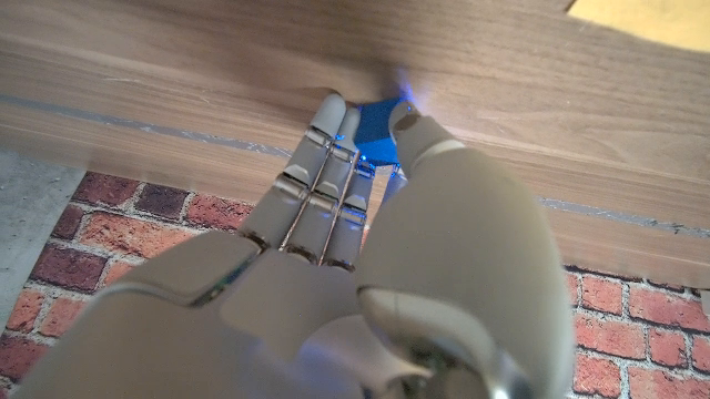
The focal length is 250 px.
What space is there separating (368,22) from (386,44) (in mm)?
12

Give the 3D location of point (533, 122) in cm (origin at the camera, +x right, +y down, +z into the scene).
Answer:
(9.6, -4.4, 13.7)

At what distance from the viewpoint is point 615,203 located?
0.696 feet

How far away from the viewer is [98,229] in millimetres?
452

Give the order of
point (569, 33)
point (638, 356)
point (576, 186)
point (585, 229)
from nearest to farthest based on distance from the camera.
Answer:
point (569, 33), point (576, 186), point (585, 229), point (638, 356)

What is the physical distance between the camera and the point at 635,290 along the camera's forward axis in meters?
0.510

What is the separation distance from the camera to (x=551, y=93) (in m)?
0.116

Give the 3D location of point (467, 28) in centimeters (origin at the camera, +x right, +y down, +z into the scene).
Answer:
(4.2, -6.4, 9.5)

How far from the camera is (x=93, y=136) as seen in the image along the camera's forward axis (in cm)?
28.5

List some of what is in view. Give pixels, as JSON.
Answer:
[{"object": "small blue block", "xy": [378, 135]}]

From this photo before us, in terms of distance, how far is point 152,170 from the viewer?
1.241ft

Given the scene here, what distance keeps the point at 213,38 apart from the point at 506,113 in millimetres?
154

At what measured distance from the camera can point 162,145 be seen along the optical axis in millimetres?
270

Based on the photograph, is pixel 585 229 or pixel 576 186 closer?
pixel 576 186

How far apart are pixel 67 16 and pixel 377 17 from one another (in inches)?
6.15

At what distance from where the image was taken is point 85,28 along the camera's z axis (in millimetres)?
128

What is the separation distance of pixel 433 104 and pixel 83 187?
0.647 metres

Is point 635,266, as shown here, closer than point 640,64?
No
